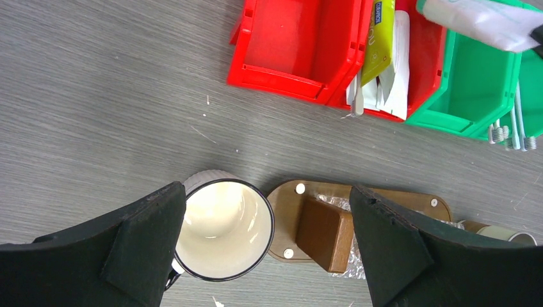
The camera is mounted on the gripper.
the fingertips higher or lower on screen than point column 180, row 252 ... higher
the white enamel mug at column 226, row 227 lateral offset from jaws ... left 4.7 centimetres
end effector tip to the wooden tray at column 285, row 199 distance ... 18.0 centimetres
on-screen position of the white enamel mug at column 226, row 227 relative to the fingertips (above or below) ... below
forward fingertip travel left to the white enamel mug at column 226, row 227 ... 5.4 centimetres
